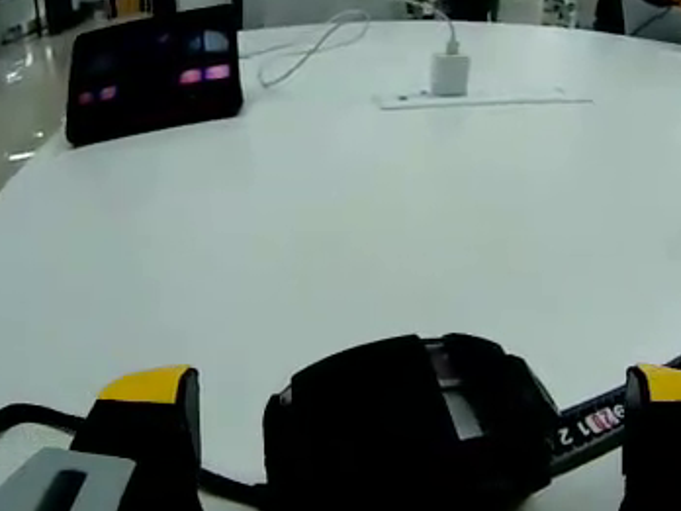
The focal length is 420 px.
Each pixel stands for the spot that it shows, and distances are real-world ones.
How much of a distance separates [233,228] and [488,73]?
47.8 cm

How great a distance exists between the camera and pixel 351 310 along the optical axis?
0.230 metres

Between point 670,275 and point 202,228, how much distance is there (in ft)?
1.094

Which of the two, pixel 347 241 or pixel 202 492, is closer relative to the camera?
pixel 202 492

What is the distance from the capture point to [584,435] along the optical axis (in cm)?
14.8

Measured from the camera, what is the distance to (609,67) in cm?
62.1

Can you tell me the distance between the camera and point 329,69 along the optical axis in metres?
0.592

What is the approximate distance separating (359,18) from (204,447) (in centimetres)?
107.2

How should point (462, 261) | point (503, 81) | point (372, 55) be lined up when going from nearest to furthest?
point (462, 261), point (503, 81), point (372, 55)

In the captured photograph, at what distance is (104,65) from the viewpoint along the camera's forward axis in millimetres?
406

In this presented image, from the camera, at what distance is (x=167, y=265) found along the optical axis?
0.265 m

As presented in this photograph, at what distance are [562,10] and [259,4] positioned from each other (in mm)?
4214

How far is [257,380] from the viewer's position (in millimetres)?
197

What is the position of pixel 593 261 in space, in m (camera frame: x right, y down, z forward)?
(0.166, 0.009, 0.238)

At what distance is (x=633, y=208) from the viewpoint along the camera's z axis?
10.88 inches

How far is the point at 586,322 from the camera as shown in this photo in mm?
204

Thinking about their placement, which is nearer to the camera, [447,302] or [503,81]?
[447,302]

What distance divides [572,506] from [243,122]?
450 millimetres

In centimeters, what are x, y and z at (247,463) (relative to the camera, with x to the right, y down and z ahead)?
(-4.4, 9.1, 16.2)

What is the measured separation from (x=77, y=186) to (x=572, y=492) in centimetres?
45.6

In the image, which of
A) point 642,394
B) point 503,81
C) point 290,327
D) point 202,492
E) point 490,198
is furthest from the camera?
point 503,81

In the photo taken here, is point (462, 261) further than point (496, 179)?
No

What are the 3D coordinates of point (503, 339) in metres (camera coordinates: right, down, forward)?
(0.084, 0.047, 0.205)
